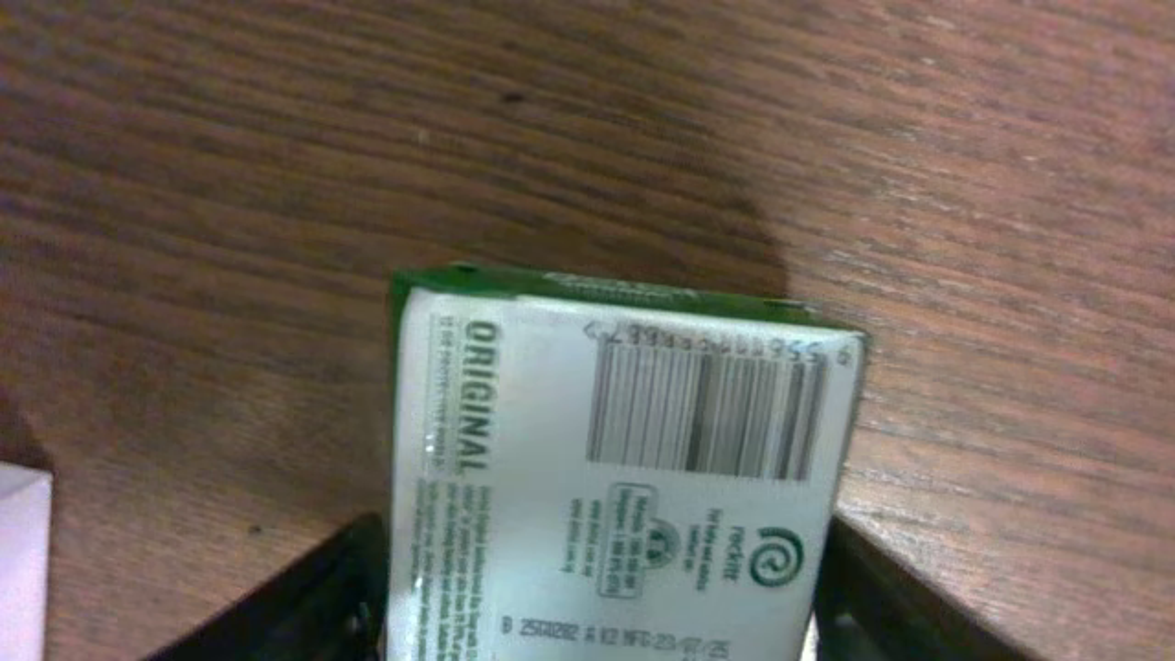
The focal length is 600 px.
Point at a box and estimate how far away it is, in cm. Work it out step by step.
Location: (626, 410)
Endpoints: (393, 463), (839, 468)
Apparent size = sqrt((839 - 393)^2 + (468 - 463)^2) = 446 px
Real size ≈ 5.0 cm
Distance = focal length * real size / apparent size = 600 * 5.0 / 446 = 6.7 cm
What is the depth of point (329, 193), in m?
0.091
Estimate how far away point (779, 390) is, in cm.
6.5
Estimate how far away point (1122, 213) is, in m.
0.089
